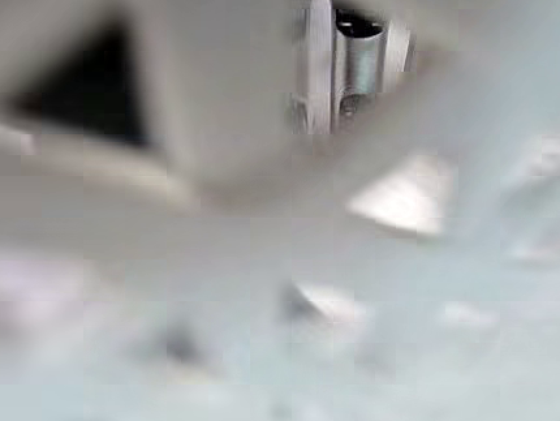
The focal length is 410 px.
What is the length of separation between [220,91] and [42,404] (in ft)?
0.183

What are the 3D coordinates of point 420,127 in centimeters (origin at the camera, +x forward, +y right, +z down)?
(5.9, 2.1, -1.2)

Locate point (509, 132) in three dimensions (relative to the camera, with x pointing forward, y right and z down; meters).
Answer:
(0.059, 0.034, -0.012)

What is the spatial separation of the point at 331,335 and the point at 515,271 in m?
0.034

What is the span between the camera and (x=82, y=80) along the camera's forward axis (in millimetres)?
48

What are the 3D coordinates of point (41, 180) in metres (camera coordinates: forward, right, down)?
(0.055, -0.030, -0.004)

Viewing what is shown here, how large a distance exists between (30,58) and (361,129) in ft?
0.133

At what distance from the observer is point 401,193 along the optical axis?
61 millimetres

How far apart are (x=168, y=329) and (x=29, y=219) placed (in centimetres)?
2.4

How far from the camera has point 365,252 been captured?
6.3cm

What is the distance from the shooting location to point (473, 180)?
0.060 metres

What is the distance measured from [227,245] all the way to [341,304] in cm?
2.1

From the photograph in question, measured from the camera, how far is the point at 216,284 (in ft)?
0.205

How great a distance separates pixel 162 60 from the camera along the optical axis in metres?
0.048

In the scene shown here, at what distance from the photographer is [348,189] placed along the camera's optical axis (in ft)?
0.201

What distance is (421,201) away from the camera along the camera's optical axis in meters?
0.062

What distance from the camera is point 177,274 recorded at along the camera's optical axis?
61 mm

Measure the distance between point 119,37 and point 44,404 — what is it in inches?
2.21
